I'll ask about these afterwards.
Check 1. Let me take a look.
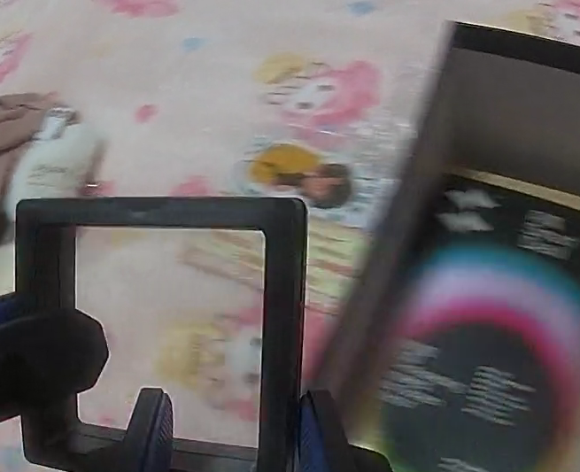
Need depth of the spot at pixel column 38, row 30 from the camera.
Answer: 46 cm or so.
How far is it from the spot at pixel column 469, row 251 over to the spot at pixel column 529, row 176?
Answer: Somewhere around 9 cm.
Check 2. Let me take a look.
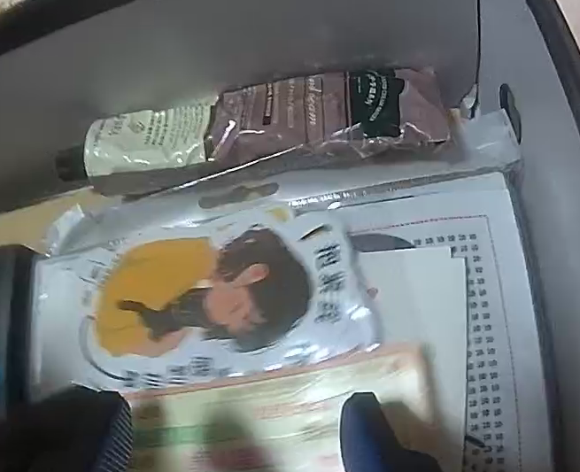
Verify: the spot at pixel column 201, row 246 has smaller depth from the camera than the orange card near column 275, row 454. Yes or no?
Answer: No.
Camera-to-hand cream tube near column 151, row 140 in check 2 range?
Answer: Its depth is about 19 cm.
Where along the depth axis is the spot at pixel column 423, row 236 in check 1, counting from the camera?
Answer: Approximately 27 cm.
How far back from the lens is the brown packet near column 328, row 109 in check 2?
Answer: I'd say 17 cm.
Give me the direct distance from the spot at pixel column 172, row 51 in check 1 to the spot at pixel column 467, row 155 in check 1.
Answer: It comes to 25 cm.
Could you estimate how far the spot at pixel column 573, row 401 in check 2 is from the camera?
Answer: It's about 12 cm away.
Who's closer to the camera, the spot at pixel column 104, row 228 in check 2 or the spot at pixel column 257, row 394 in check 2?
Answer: Pretty sure it's the spot at pixel column 257, row 394 in check 2.
